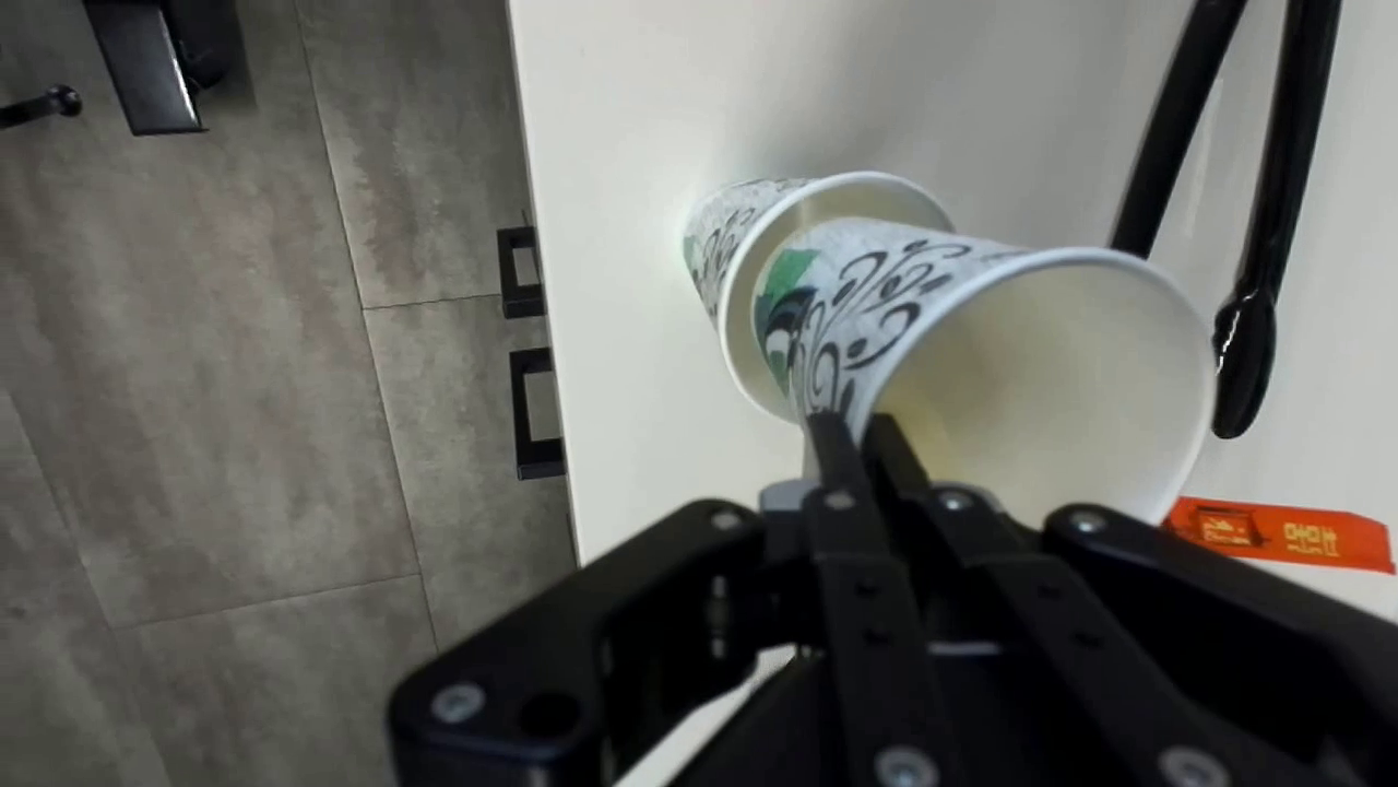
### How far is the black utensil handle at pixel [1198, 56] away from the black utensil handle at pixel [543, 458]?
I'd say 389 mm.

